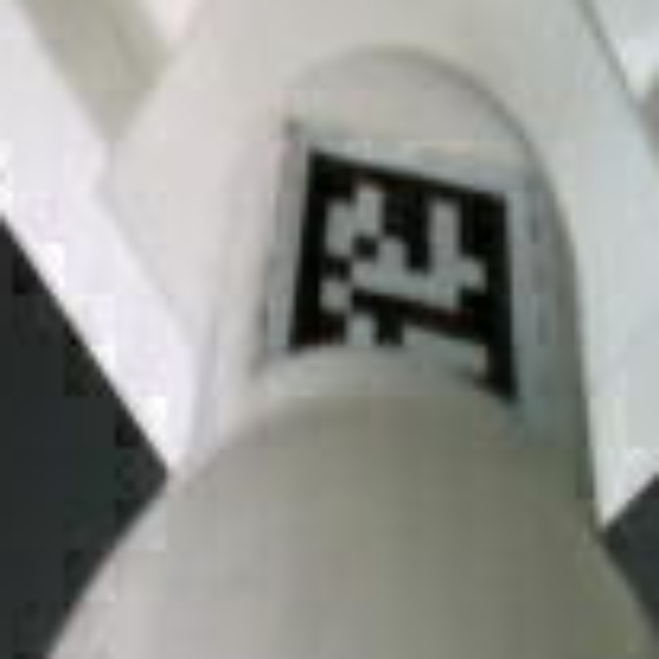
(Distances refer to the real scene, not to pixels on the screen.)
range the point at <412, 131> to the point at <655, 175>:
4 centimeters.
sensor-to-point at <111, 99> distance:
17 centimeters.
depth at the point at <124, 207>:
13 centimeters.
the point at <393, 118> compared to the point at <502, 617>, nearer:
The point at <502, 617>.
the point at <655, 175> z-depth:
13 centimeters.
the point at <643, 9> camera depth:
17 centimeters.
